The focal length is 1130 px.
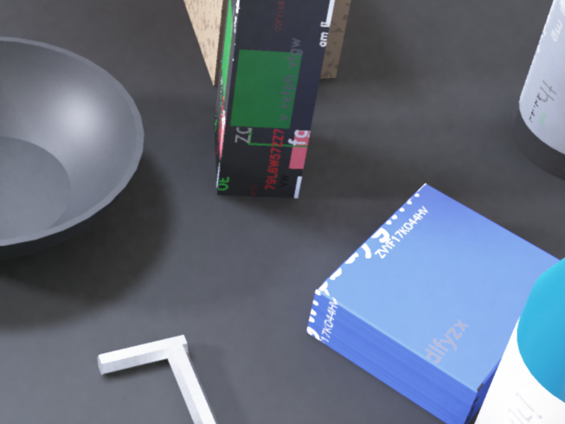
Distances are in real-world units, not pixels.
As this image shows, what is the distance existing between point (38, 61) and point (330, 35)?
0.144 metres

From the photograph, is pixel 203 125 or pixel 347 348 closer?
pixel 347 348

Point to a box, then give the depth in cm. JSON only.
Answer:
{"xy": [431, 303], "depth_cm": 44.1}

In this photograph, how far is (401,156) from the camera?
1.782 ft

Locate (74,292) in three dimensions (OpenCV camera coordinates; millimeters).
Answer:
(-84, 33, 458)

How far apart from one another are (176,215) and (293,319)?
7.4cm

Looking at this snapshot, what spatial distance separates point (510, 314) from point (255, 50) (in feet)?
0.477

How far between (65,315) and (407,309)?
5.33 inches

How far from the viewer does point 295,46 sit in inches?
17.77

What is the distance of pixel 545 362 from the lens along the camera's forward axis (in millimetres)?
334

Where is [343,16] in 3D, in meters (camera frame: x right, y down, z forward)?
(0.030, -0.096, 0.552)

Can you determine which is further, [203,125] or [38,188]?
[203,125]

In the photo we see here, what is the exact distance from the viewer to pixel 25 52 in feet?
1.675

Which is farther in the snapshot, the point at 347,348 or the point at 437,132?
the point at 437,132

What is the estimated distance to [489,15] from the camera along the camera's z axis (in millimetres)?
640

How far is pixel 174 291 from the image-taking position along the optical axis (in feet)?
1.527

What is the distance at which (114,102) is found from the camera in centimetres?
49.6

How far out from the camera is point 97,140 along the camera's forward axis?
0.501 metres
